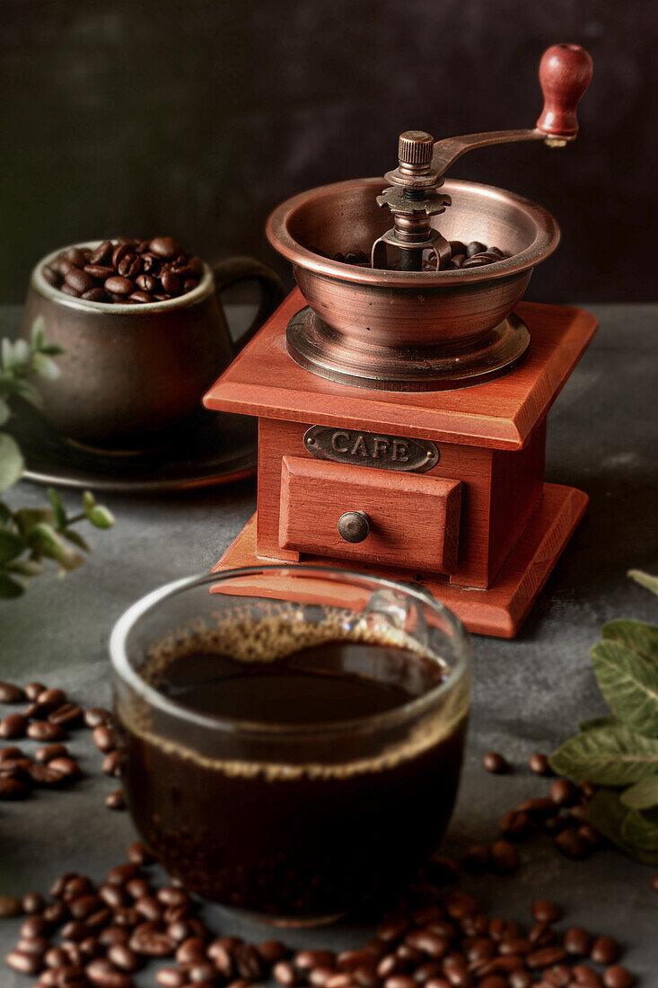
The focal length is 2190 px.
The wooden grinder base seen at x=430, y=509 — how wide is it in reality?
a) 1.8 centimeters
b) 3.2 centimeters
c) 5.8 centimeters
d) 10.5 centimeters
d
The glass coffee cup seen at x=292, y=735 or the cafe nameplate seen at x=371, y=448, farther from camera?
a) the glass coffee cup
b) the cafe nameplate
b
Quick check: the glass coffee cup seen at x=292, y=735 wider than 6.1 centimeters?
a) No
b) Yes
b
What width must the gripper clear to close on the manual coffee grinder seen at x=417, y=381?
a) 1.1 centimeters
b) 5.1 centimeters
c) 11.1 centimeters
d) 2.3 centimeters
c
